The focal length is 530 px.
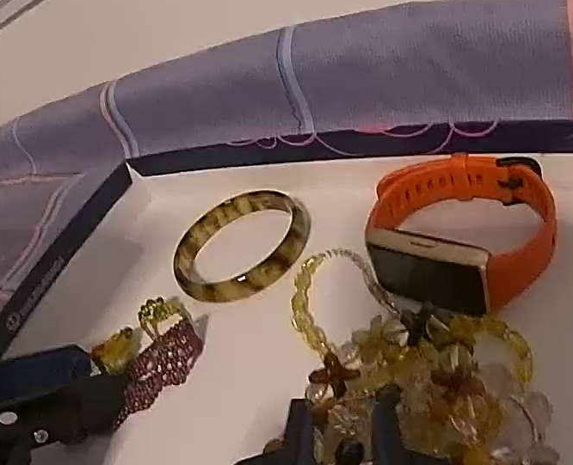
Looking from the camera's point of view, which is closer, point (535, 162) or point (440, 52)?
point (535, 162)

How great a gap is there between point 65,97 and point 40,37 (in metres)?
0.06

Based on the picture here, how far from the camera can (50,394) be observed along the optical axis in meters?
0.17

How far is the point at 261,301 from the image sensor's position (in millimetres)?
205

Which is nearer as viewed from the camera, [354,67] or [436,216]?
[436,216]

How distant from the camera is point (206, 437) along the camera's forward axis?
168 millimetres

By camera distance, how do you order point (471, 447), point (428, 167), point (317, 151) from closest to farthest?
point (471, 447)
point (428, 167)
point (317, 151)

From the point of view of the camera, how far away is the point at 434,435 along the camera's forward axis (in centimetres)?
11.6

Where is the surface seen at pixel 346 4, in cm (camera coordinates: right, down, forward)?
(3.2, -13.4, 28.7)

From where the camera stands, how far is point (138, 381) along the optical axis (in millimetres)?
198

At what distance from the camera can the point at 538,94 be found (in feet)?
0.79

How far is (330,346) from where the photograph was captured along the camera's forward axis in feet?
0.57

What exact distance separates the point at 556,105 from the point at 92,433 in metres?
0.26

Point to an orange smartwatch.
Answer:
(461, 237)

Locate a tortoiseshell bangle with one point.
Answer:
[243, 243]

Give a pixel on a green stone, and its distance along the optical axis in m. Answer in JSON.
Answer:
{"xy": [159, 311], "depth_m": 0.220}

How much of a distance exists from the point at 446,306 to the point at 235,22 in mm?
249

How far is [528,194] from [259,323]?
11.1cm

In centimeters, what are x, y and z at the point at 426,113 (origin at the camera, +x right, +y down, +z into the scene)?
(7.6, -6.7, 28.0)

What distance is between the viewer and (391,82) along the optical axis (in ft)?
0.92
